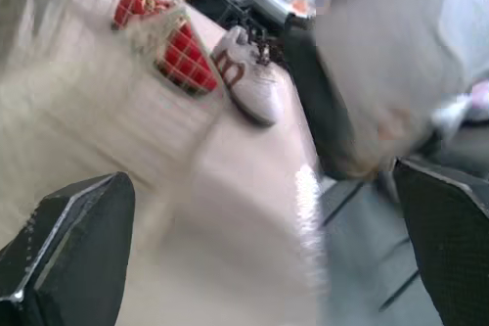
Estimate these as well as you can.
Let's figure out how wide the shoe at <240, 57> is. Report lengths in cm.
6.8
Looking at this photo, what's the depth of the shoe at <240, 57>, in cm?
51.3
